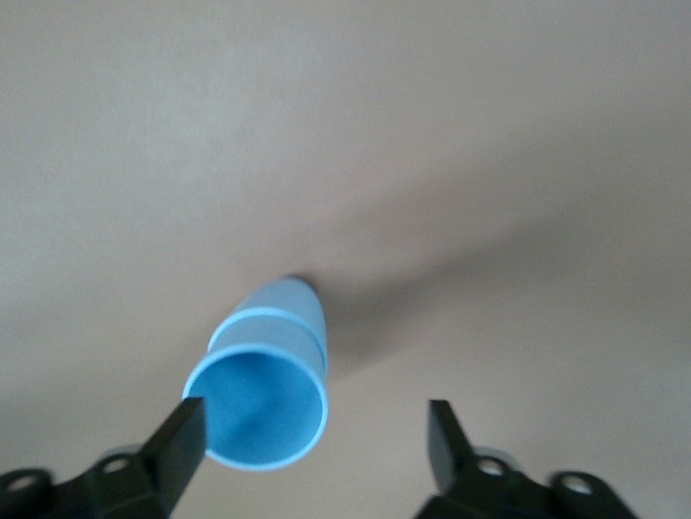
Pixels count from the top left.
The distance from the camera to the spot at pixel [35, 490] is 9.8 cm.
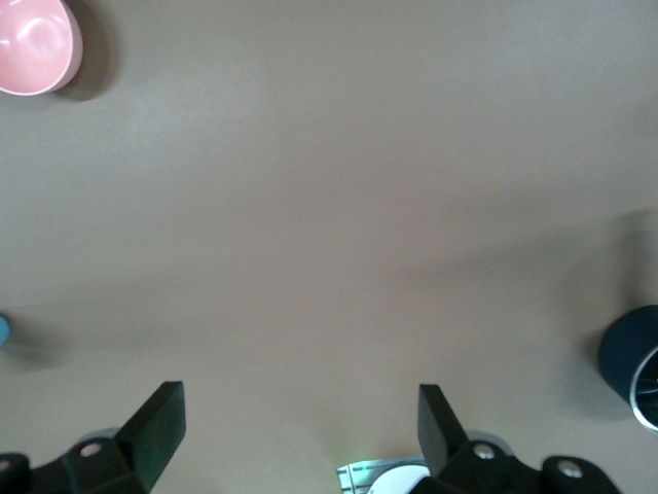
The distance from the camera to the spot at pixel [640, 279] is 56.7 cm.
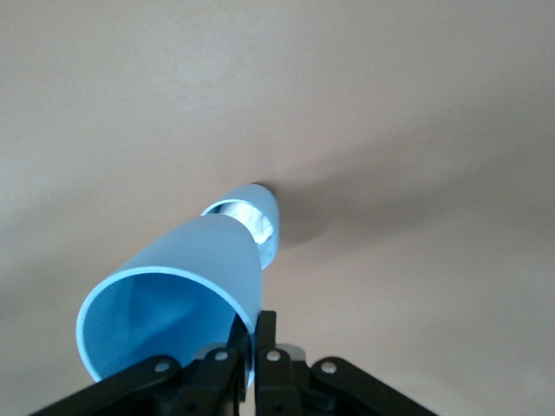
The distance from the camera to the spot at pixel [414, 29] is 33.6 cm.
